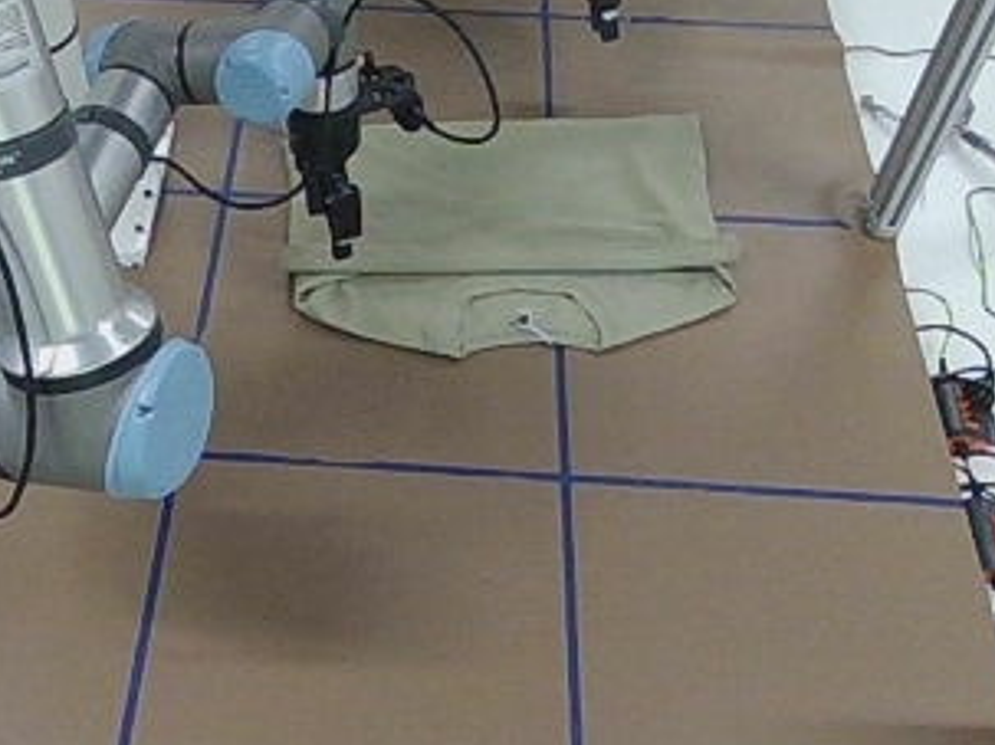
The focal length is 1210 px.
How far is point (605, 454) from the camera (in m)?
1.258
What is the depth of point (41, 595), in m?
1.153
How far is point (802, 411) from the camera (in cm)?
128.6
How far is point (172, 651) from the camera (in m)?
1.121
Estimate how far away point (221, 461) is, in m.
1.250
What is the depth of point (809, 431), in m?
1.271
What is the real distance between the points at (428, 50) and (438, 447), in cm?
68.6
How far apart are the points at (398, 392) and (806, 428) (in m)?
0.429
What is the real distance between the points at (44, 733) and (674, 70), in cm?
119.3
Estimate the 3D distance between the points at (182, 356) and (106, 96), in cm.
34.6
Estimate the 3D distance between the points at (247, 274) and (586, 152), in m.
0.461
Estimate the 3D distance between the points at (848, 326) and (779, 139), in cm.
32.9
